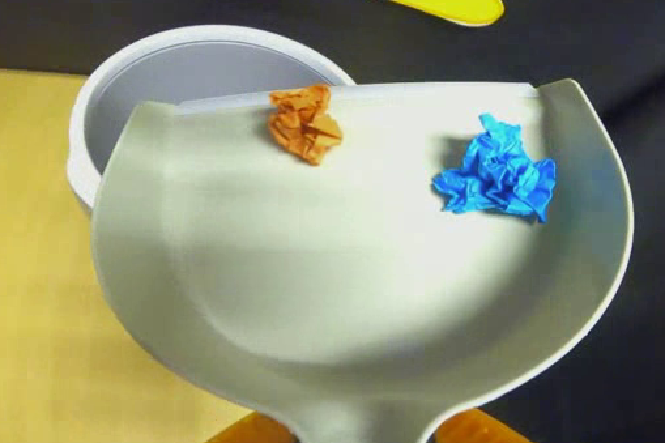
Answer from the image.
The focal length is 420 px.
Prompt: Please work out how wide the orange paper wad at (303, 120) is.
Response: My estimate is 1.1 inches.

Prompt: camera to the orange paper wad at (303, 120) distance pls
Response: 7.0 inches or so.

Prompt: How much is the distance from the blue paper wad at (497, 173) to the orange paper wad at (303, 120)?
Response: About 3.4 inches.

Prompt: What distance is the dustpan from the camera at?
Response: The camera is 6.5 inches from the dustpan.

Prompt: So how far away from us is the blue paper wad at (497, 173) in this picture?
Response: The depth is 6.6 inches.

